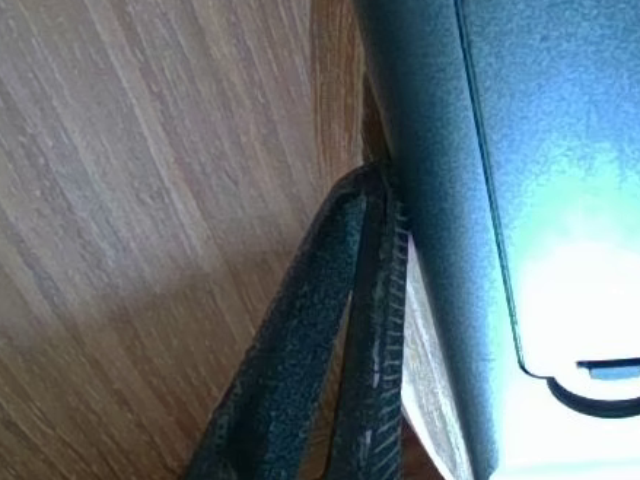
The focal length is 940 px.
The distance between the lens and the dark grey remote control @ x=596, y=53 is eight centimetres.
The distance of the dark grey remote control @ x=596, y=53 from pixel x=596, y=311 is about three centimetres.
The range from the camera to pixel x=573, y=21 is eight centimetres.
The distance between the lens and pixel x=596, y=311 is ten centimetres.
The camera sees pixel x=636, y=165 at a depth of nine centimetres.
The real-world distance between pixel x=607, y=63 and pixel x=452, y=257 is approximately three centimetres.
